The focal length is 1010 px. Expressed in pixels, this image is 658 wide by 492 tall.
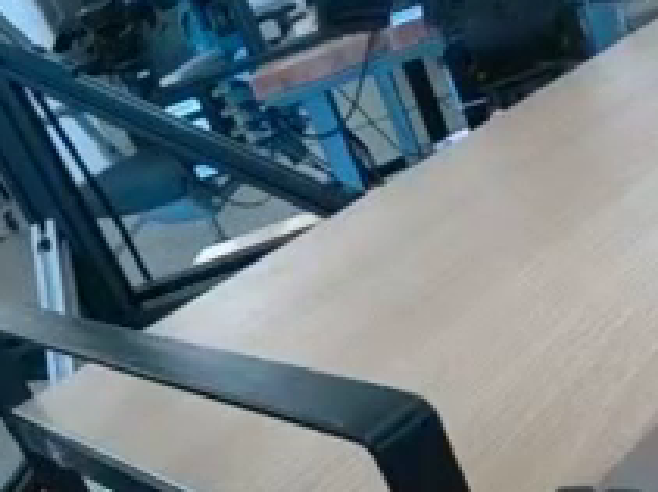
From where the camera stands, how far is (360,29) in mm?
598

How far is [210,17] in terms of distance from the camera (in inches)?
89.86

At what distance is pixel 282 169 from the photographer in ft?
2.514

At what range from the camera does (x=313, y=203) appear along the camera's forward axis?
2.524 feet

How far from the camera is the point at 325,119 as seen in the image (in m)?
2.051

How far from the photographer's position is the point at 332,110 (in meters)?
2.038
